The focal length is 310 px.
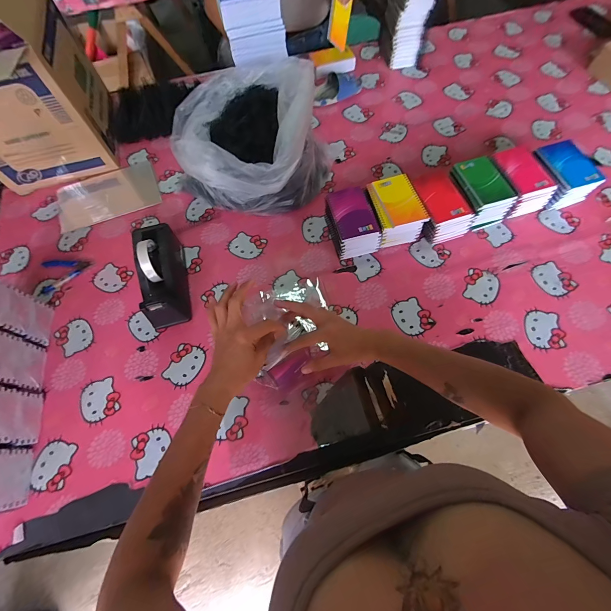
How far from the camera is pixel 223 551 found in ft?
4.01

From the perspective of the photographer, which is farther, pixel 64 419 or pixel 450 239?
pixel 450 239

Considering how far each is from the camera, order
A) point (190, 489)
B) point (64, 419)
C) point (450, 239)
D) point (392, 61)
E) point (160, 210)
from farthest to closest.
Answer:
point (392, 61), point (160, 210), point (450, 239), point (64, 419), point (190, 489)

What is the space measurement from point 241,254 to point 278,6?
564 mm

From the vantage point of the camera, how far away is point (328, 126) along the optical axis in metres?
0.90

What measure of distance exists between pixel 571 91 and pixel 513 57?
242 millimetres

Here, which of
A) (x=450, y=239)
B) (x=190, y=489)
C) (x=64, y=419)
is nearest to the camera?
(x=190, y=489)

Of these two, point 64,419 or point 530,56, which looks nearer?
point 64,419

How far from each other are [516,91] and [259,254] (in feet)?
3.13

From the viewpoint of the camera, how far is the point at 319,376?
595 millimetres

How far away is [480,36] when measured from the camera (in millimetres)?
1096

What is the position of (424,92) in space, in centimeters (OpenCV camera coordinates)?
(37.0, -66.3, 95.1)

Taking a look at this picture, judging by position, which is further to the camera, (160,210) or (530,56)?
(530,56)

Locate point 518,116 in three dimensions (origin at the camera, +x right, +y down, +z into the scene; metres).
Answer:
(0.623, -0.552, 0.896)

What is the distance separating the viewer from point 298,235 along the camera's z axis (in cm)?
73.8

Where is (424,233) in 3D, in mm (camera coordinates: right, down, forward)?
(276, -169, 713)

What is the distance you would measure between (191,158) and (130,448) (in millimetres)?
595

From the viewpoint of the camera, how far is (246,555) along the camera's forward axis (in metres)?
1.20

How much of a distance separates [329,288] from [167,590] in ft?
1.71

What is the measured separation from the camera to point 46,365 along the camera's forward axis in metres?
0.63

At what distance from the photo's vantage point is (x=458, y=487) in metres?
0.25

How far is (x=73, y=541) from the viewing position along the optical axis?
1.695 feet

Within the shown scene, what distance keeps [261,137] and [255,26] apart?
29.2cm
